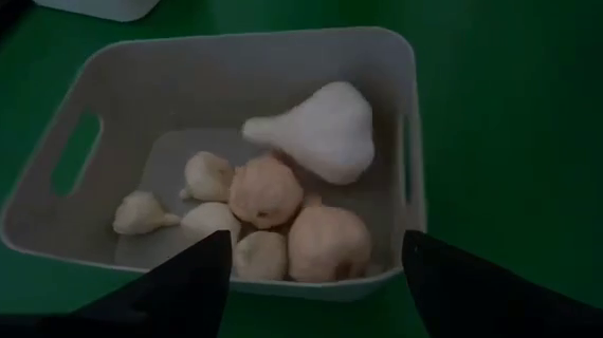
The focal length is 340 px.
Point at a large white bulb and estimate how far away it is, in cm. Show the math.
Position in the image: (317, 129)
Endpoints: (299, 104), (335, 184)
Size in pixels = sqrt((335 - 299)^2 + (184 - 104)^2) = 88 px
Real size: about 5.5 cm
Depth = focal length * real size / size in pixels = 340 * 5.5 / 88 = 21.2 cm
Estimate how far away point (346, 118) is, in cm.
19.9
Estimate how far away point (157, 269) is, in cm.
7.6
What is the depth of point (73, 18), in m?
0.39
